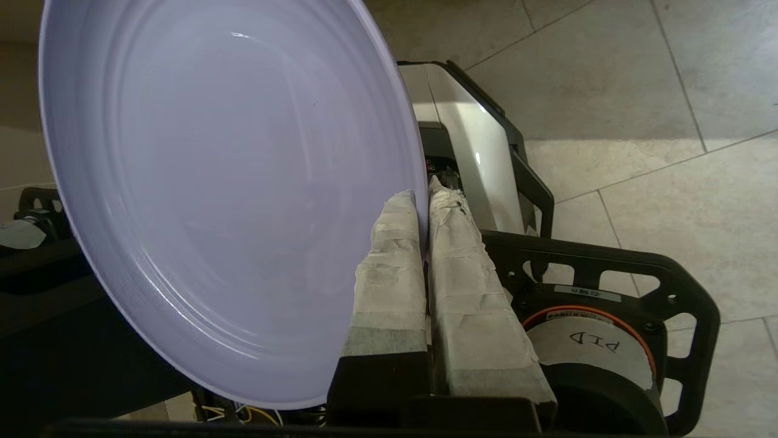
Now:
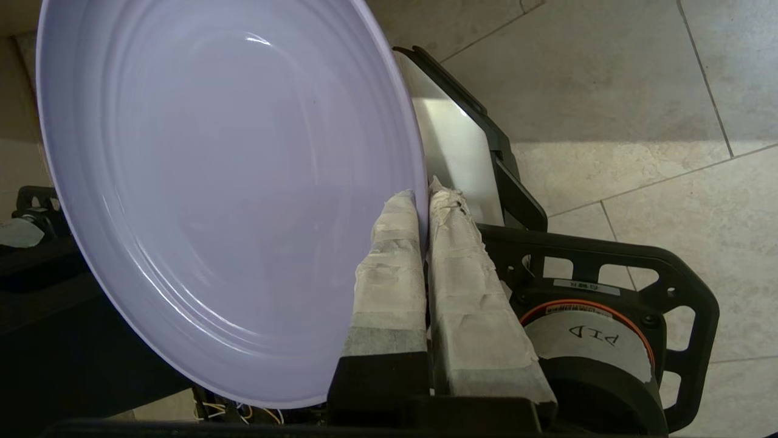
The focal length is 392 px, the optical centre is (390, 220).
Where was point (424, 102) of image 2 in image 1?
[456, 105]
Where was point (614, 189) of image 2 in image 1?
[609, 179]
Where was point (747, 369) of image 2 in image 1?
[721, 332]
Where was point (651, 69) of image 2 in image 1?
[639, 79]
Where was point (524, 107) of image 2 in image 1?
[533, 111]
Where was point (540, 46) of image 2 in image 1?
[547, 59]
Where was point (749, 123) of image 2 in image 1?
[718, 124]
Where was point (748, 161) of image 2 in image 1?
[719, 155]
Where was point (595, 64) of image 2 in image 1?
[593, 74]
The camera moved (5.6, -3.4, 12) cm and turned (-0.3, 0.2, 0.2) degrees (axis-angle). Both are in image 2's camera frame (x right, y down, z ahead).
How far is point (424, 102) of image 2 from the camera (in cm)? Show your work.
Same point in image 1: (456, 105)
Lens distortion: small
With the camera's turn undone = (456, 105) rotated by (0.3, -0.2, -0.2) degrees = (454, 103)
Shift in x = 454 − 424 = 30 px
Pixels from centre = 454 − 390 = 64 px
Depth = (focal length × move right − pixels from centre × move ahead) / shift = (392 × 5.6 − 64 × 12) / 30 = (2195.2 − 768) / 30 = 1427.2 / 30 = 47.6 cm
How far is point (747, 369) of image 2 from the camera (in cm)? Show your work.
Same point in image 1: (721, 332)
Lens distortion: small
With the camera's turn undone = (721, 332) rotated by (0.3, -0.2, -0.2) degrees = (719, 328)
Shift in y = 328 − 369 = -41 px
Pixels from centre = 328 − 220 = 108 px
Depth = (focal length × move down − pixels from centre × move ahead) / shift = (392 × (-3.4) − 108 × 12) / (-41) = (-1332.8 − 1296) / (-41) = -2628.8 / (-41) = 64.1 cm
